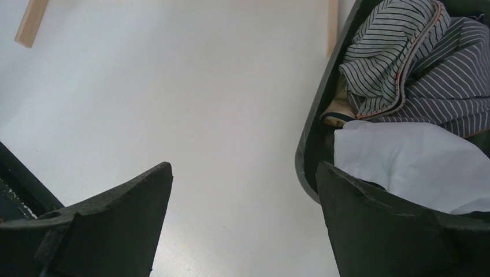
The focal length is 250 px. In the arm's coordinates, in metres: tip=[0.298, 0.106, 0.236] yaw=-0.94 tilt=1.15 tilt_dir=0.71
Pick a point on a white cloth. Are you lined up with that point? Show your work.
White cloth: at (429, 167)
Spot straight below the gripper: (270, 188)
Offset right in the image ≈ 0.166 m
Offset up in the image ≈ 0.012 m
Image right, in the arm's axes = (cos(yaw), sin(yaw)) = (cos(-0.94), sin(-0.94)) = (0.590, -0.808)
Image up, in the arm's axes = (-sin(yaw), cos(yaw)) = (0.808, 0.590)
Move = offset right * image right + offset up * image up = 0.166 * (0.590, -0.808) + 0.012 * (0.808, 0.590) = (0.108, -0.127) m
Target = tip + move = (0.298, 0.106) + (0.108, -0.127) = (0.406, -0.021) m
Distance to move = sqrt(0.108^2 + (-0.127)^2) = 0.167 m
Lined up (within 0.02 m)? 0.167 >= 0.02, so no
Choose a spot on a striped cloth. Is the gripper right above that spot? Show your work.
Striped cloth: at (438, 73)
Spot straight below the gripper: (270, 188)
Offset right in the image ≈ 0.209 m
Offset up in the image ≈ 0.128 m
Image right, in the arm's axes = (cos(yaw), sin(yaw)) = (cos(-0.94), sin(-0.94)) = (0.590, -0.808)
Image up, in the arm's axes = (-sin(yaw), cos(yaw)) = (0.808, 0.590)
Move = offset right * image right + offset up * image up = 0.209 * (0.590, -0.808) + 0.128 * (0.808, 0.590) = (0.227, -0.093) m
Target = tip + move = (0.298, 0.106) + (0.227, -0.093) = (0.525, 0.013) m
Distance to move = sqrt(0.227^2 + (-0.093)^2) = 0.245 m
Lined up (within 0.02 m)? 0.245 >= 0.02, so no
